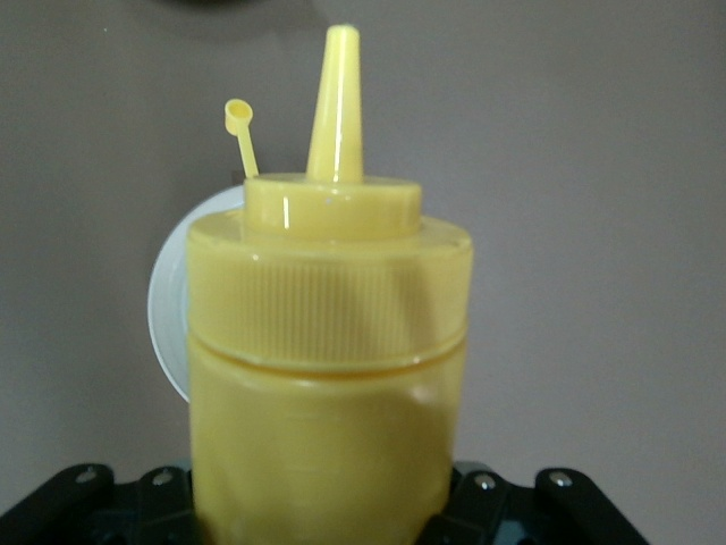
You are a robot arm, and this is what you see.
The range from the camera to the spot at [158, 522] is 9 cm.
The range from the camera to the spot at [221, 492] is 9 cm.
The range from the camera to the spot at [693, 354] is 36 cm.
The range from the camera to the spot at [28, 85] is 36 cm.
